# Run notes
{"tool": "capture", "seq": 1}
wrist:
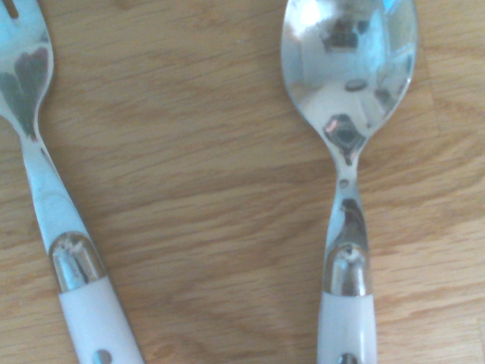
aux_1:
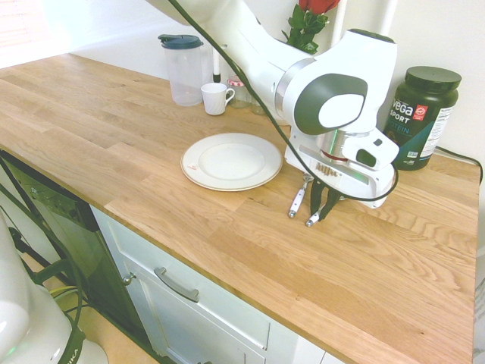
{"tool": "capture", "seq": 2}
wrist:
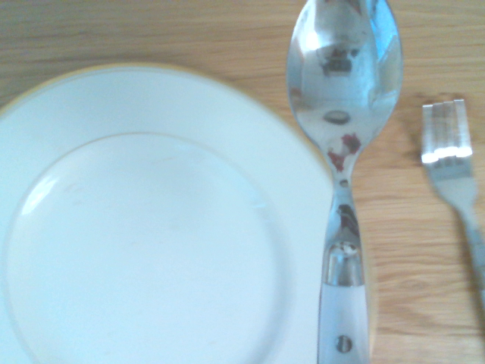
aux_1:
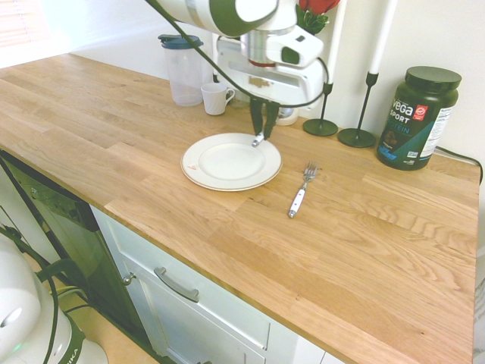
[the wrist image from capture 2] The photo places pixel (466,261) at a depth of 27cm.
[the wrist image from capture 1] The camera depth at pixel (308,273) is 15cm.
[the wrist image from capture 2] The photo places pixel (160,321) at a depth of 27cm.
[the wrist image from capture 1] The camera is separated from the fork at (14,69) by 14cm.
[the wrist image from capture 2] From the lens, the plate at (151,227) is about 28cm away.
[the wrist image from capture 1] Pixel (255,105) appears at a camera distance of 15cm.
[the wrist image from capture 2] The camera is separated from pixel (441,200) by 28cm.
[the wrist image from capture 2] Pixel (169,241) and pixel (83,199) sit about 6cm from each other.
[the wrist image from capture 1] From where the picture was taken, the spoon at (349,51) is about 14cm away.
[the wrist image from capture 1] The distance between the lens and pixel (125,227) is 15cm.
